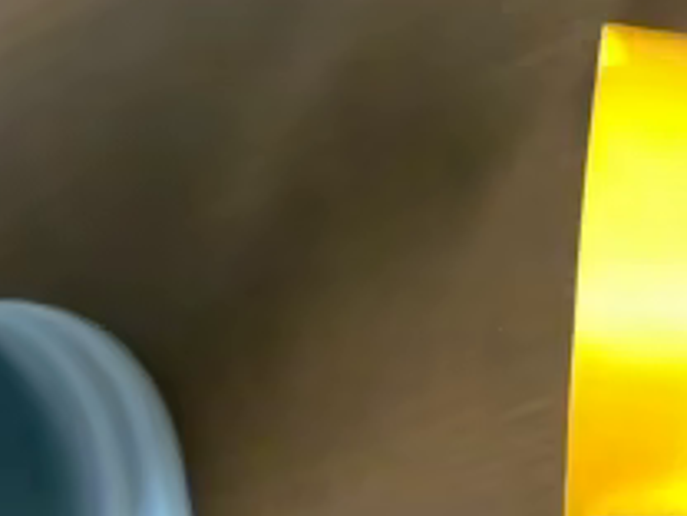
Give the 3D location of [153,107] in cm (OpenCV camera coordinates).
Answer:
(-6.7, -5.5, 42.6)

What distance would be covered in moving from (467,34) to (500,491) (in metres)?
0.152

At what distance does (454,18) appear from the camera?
36.8 cm

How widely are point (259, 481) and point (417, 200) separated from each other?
10.6cm

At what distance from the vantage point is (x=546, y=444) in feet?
1.040

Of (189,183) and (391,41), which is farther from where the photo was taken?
(189,183)

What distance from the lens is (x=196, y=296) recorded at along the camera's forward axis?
0.396 meters

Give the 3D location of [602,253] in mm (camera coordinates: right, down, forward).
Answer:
(25, -1, 102)

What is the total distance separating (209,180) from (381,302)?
8.6 cm

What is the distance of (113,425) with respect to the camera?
0.362 meters

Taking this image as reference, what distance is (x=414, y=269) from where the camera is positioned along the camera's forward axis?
1.160 feet

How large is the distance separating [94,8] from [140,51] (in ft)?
0.108

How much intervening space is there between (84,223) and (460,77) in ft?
0.514

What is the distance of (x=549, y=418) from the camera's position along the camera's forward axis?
0.318 m

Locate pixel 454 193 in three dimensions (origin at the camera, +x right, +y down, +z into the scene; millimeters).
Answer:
(37, -21, 353)

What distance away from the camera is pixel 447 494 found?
1.084 ft

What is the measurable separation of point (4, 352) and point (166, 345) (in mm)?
61

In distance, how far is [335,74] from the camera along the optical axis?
1.271ft

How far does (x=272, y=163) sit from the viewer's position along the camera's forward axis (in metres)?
0.392
